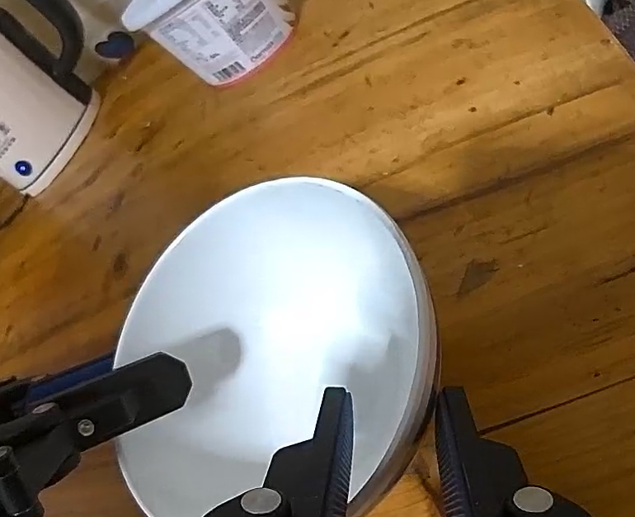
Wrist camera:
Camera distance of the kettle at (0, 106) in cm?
42.2
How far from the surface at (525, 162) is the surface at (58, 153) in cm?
46.8
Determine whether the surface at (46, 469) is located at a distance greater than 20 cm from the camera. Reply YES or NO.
NO
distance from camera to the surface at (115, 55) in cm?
56.5
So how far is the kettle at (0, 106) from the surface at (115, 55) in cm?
18.6
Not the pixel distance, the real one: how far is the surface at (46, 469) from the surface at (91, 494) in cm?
16.6
